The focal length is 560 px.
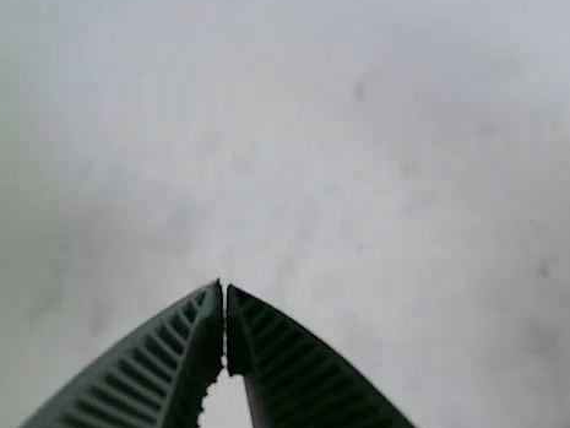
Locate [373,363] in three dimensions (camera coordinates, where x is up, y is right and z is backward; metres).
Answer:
(-0.049, 0.029, -0.189)

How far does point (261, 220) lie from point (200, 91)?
53 mm

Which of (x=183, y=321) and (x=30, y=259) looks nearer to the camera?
(x=183, y=321)

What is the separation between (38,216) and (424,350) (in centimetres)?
14.2

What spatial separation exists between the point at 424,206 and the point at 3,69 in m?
0.164

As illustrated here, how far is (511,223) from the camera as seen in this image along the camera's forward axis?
19.5cm

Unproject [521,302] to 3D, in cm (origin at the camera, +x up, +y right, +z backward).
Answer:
(-2.9, 7.8, -19.2)

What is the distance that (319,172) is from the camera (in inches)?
7.78

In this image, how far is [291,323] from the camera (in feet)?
0.371

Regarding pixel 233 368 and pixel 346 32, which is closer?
pixel 233 368

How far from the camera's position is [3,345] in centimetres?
19.2

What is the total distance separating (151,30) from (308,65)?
6.0 cm

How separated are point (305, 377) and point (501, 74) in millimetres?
145

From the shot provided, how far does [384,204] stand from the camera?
196 mm

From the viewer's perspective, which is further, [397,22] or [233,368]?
[397,22]

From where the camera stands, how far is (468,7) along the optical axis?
0.202 meters

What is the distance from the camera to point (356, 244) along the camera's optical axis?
0.195 m

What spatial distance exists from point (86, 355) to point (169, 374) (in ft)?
0.354

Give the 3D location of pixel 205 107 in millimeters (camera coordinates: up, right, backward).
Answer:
(39, -29, -201)

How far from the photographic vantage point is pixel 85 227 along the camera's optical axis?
197mm

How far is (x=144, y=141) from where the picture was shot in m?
0.200
